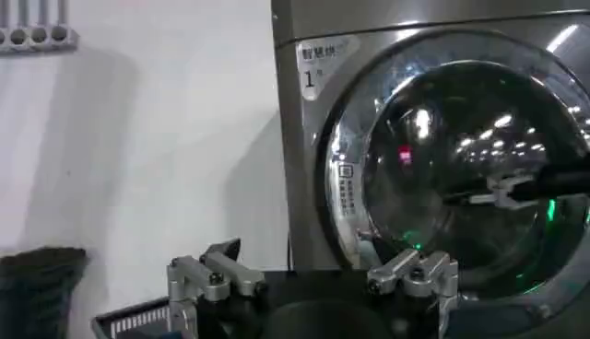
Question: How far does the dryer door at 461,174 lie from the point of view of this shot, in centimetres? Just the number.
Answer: 63

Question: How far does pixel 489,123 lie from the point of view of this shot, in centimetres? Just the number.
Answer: 63

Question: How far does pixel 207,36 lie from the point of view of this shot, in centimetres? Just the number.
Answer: 138

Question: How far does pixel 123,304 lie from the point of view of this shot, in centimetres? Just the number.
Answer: 115

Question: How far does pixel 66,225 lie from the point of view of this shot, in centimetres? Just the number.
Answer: 121

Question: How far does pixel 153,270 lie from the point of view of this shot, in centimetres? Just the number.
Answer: 119

